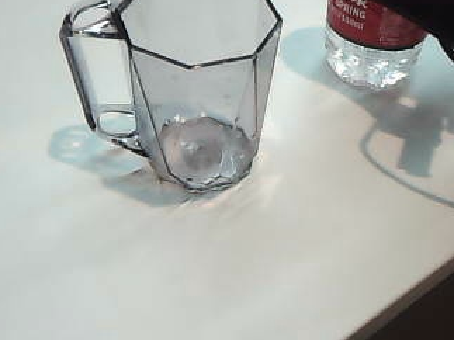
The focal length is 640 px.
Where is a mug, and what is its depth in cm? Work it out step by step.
Pixel: (193, 34)
Endpoints: (67, 53), (267, 92)
Apparent size = √((267 − 67)² + (92 − 53)²) = 204 px
Physical size ≈ 10.3 cm
Distance from the camera = focal length × physical size ÷ apparent size = 640 × 10.3 ÷ 204 = 32.3 cm
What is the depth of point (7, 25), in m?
0.453
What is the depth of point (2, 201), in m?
0.352
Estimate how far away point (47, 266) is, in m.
0.327
